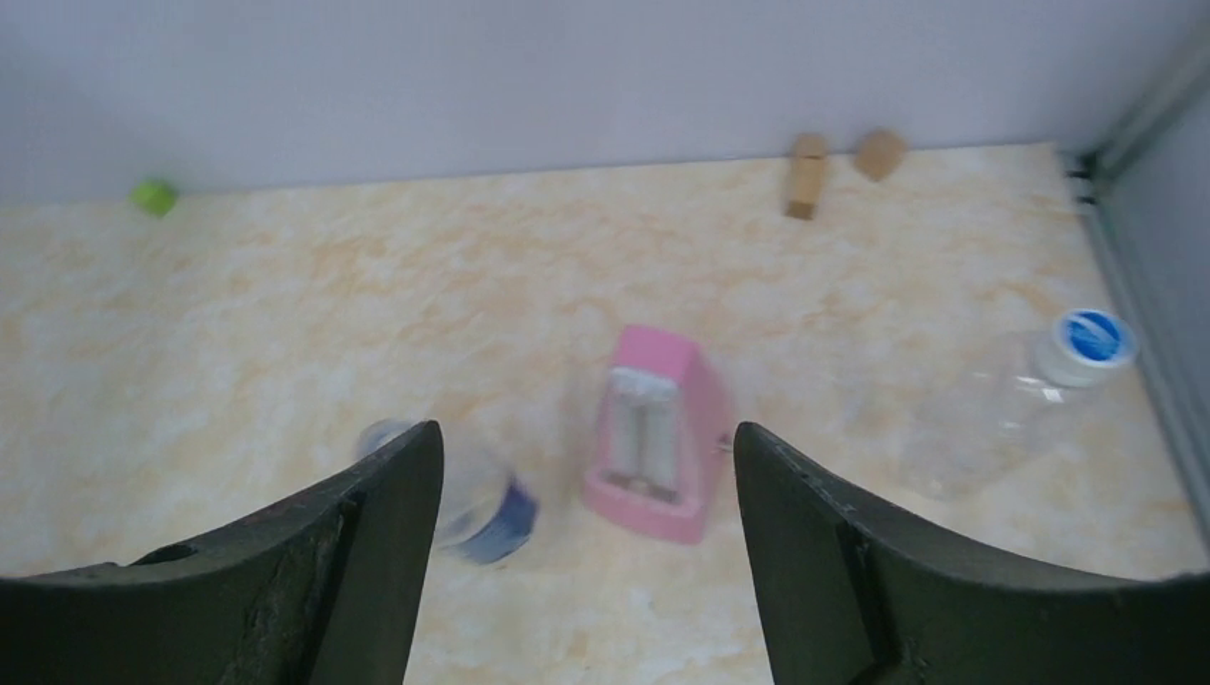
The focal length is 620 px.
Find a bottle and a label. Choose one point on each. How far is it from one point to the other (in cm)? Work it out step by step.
Bottle: at (998, 417), depth ~ 33.9 cm
Label: at (492, 543), depth ~ 35.6 cm
Difference in the image plane ~ 29.2 cm
Depth difference = 35.6 - 33.9 = 1.7 cm
Total distance = sqrt(difference in the image plane**2 + depth difference**2) = sqrt(29.2**2 + 1.7**2) = 29.2 cm
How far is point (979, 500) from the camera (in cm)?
44.4
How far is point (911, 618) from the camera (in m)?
0.07
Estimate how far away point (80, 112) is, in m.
0.56
